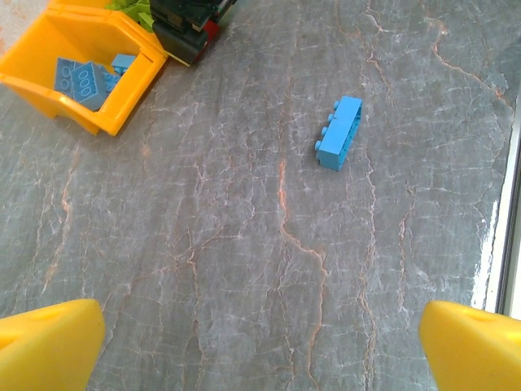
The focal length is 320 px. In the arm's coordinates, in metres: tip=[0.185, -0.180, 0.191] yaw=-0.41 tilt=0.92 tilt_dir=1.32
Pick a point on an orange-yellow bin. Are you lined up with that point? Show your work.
Orange-yellow bin: pixel (93, 34)
Spot straight below the gripper: (312, 338)
Error right in the picture ≈ -0.243 m
Error up in the picture ≈ 0.354 m
Picture right, in the arm's axes = (cos(yaw), sin(yaw)) = (cos(-0.41), sin(-0.41)) = (0.917, -0.399)
Picture up, in the arm's axes = (-sin(yaw), cos(yaw)) = (0.399, 0.917)
Move = error right · picture right + error up · picture up = -0.243 · (0.917, -0.399) + 0.354 · (0.399, 0.917) = (-0.082, 0.422) m
New position = tip + move = (0.185, -0.180) + (-0.082, 0.422) = (0.103, 0.242) m
Distance to move = √((-0.082)² + 0.422²) = 0.430 m
Lined up (within 0.02 m)? 0.430 ≥ 0.02, so no
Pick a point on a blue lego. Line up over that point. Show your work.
Blue lego: pixel (89, 91)
Spot straight below the gripper: (312, 338)
Error right in the picture ≈ -0.237 m
Error up in the picture ≈ 0.269 m
Picture right, in the arm's axes = (cos(yaw), sin(yaw)) = (cos(-0.41), sin(-0.41)) = (0.917, -0.399)
Picture up, in the arm's axes = (-sin(yaw), cos(yaw)) = (0.399, 0.917)
Move = error right · picture right + error up · picture up = -0.237 · (0.917, -0.399) + 0.269 · (0.399, 0.917) = (-0.110, 0.341) m
New position = tip + move = (0.185, -0.180) + (-0.110, 0.341) = (0.075, 0.161) m
Distance to move = √((-0.110)² + 0.341²) = 0.358 m
Lined up already (within 0.02 m)? 0.358 ≥ 0.02, so no
